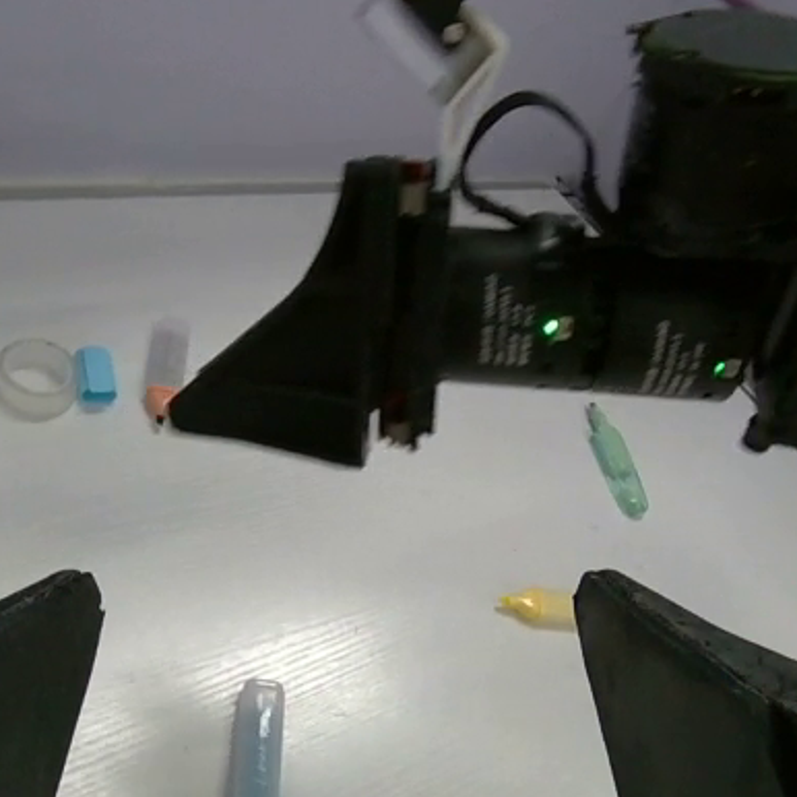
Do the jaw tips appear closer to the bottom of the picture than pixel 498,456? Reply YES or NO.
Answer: YES.
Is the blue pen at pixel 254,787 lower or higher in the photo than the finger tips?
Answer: In the photo, the blue pen at pixel 254,787 appears lower than the finger tips.
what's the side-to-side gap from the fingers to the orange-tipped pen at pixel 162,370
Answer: The lateral shift required before the jaws line up with the orange-tipped pen at pixel 162,370 is 5.3 in to the left.
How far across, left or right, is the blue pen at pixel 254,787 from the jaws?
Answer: To be in line with the blue pen at pixel 254,787, the fingertips should slide 2.0 in to the left.
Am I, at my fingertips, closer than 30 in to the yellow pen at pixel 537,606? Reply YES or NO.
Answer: YES.
